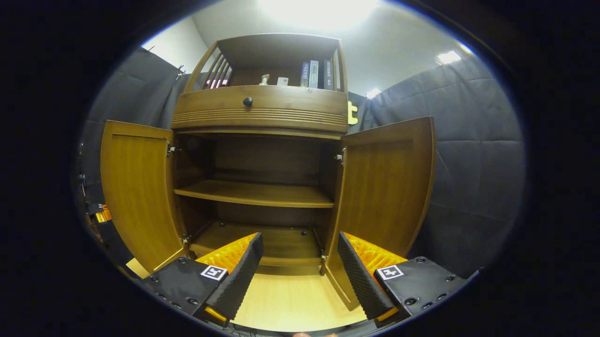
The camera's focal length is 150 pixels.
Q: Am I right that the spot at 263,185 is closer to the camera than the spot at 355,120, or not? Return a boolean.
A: true
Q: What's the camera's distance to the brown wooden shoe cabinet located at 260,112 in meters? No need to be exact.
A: 0.37
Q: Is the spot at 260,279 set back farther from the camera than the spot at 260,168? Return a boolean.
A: false
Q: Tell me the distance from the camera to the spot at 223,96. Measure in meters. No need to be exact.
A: 0.35
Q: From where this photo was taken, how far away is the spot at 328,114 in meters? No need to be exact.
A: 0.39
